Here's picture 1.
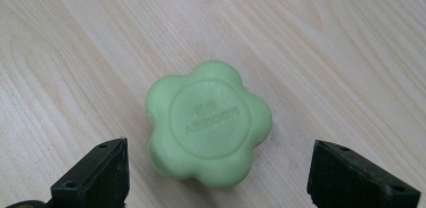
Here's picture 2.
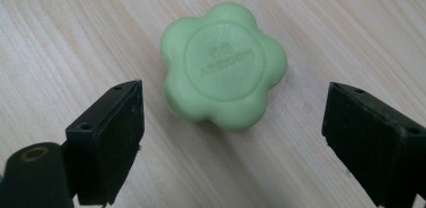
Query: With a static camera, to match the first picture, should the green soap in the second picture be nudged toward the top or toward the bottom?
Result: toward the bottom
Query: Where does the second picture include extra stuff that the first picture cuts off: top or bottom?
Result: bottom
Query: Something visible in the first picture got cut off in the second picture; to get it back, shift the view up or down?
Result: up
